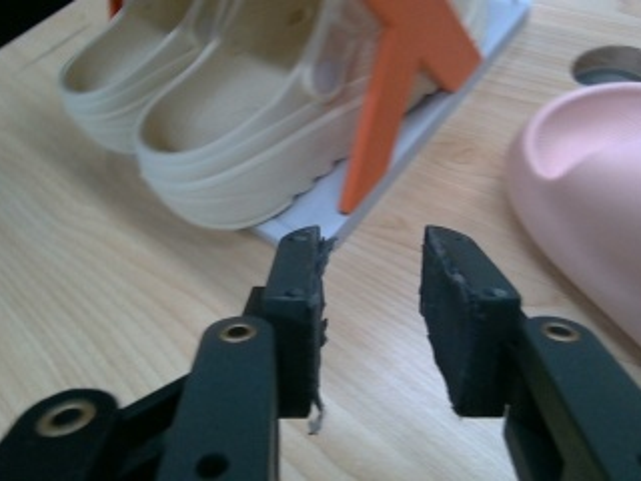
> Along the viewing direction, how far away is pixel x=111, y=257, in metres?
0.271m
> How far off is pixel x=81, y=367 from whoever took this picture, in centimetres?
23.1cm
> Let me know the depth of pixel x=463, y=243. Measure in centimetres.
9.3cm
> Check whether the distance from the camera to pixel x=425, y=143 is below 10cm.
no
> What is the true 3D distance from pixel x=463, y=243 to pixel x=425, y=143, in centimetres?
18.1cm
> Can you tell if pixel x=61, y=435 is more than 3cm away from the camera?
yes
